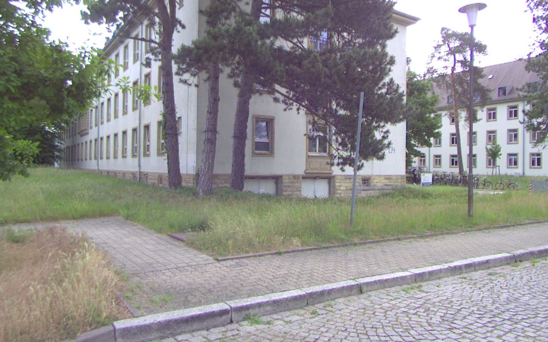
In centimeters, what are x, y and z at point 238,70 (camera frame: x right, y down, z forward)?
(-98, -267, 1076)

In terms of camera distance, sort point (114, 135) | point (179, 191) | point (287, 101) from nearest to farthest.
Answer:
point (179, 191) < point (287, 101) < point (114, 135)

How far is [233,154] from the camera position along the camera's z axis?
16944 mm

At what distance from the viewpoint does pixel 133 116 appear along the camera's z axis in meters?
28.8

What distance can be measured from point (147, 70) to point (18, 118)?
23.1 metres

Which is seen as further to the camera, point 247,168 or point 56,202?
point 247,168

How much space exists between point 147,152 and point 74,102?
21730mm

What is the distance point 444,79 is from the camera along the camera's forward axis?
59.9 meters

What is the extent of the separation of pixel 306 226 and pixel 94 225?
4.83 meters

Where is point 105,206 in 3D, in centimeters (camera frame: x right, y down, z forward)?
(-472, 97, 1063)

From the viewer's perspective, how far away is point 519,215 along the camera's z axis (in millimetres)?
11491

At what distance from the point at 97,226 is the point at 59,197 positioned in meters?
4.70

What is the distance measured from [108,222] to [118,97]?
1038 inches

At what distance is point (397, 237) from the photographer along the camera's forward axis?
813cm

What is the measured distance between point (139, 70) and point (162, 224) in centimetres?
2220

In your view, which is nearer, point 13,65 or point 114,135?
point 13,65

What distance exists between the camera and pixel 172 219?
8223 millimetres

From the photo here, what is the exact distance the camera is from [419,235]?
8.41 m

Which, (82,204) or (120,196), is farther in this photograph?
(120,196)

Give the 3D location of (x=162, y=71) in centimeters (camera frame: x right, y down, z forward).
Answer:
(-462, -395, 1583)

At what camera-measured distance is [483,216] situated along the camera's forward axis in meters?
10.8

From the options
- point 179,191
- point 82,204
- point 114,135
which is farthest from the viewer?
point 114,135

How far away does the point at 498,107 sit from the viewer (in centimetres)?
6353
